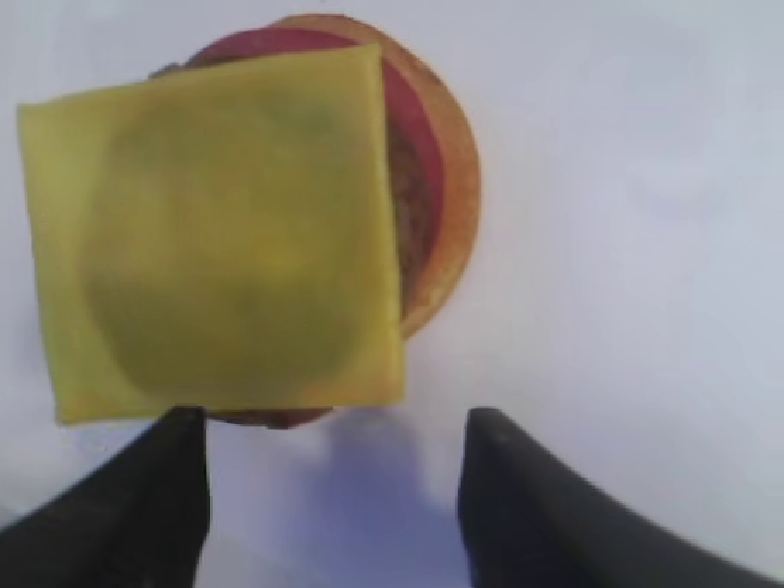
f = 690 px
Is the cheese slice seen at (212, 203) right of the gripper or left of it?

Left, that's it.

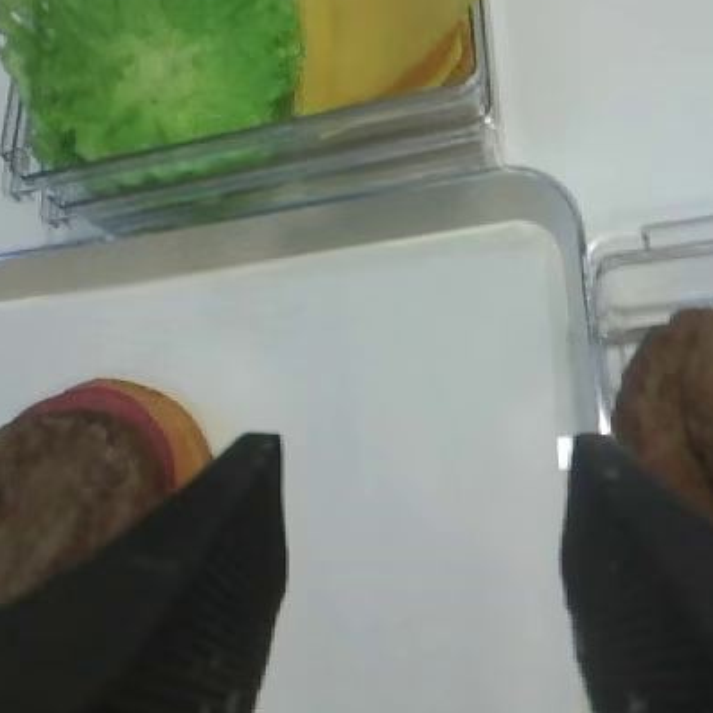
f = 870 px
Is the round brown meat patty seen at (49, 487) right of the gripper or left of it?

Left, that's it.

